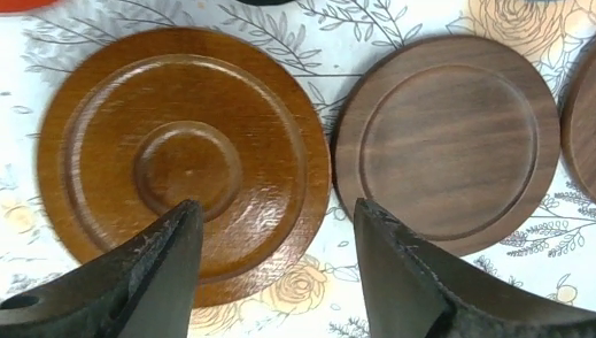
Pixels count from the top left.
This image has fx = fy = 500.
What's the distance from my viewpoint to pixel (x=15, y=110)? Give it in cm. 18.1 centimeters.
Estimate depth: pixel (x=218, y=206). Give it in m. Estimated at 0.192 meters.
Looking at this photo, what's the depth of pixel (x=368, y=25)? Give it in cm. 18.2 centimeters.
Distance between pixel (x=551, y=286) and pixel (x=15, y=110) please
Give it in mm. It's about 233 millimeters.
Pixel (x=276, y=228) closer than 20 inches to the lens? yep
